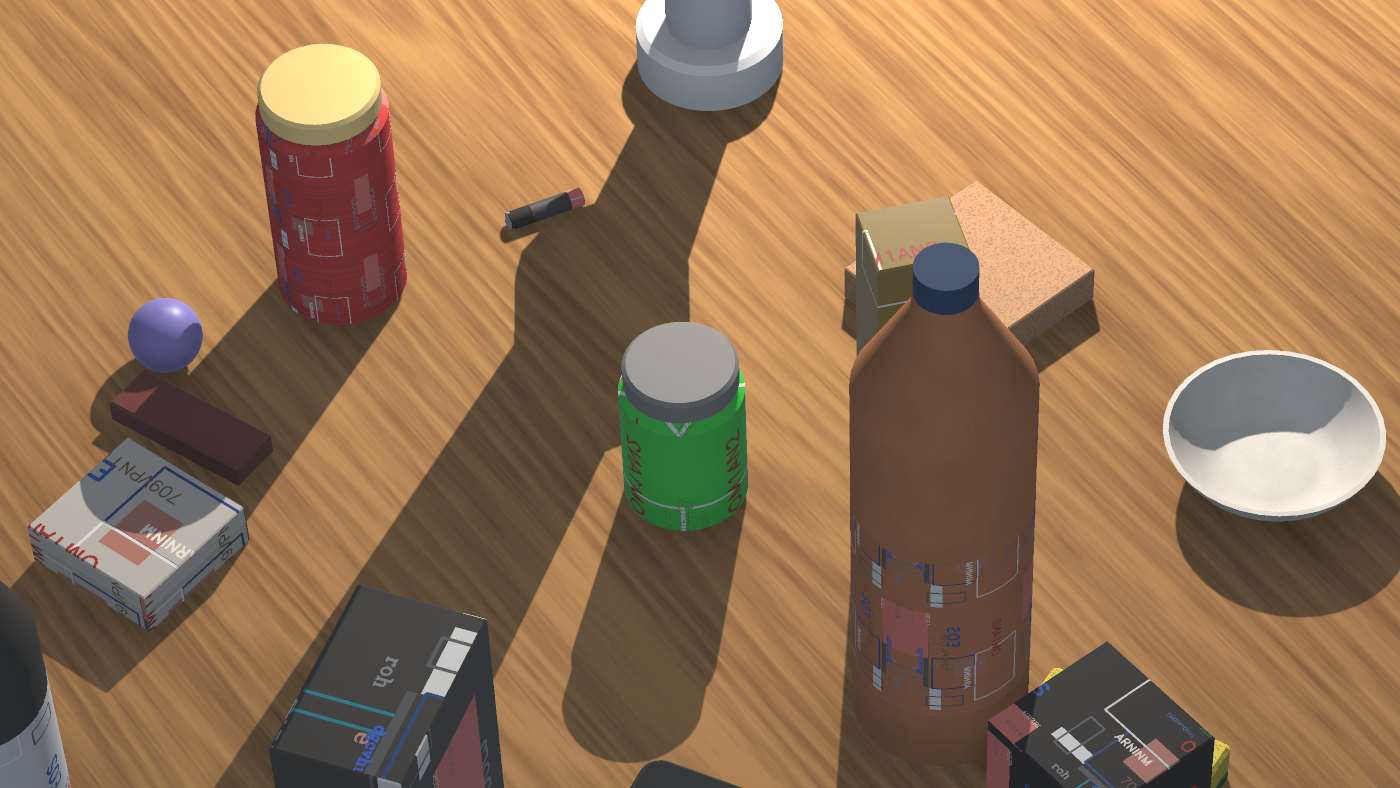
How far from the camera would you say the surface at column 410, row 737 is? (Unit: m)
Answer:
2.08 m
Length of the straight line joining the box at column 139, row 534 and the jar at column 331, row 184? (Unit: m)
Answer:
0.21 m
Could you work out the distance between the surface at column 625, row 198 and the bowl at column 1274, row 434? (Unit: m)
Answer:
0.39 m
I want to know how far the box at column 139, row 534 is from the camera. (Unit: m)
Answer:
2.35 m
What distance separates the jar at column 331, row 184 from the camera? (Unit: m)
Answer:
2.40 m
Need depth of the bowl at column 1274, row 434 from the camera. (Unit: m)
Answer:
2.40 m
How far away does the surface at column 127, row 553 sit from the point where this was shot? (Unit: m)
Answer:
2.34 m
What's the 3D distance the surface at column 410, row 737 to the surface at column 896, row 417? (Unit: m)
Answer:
0.26 m
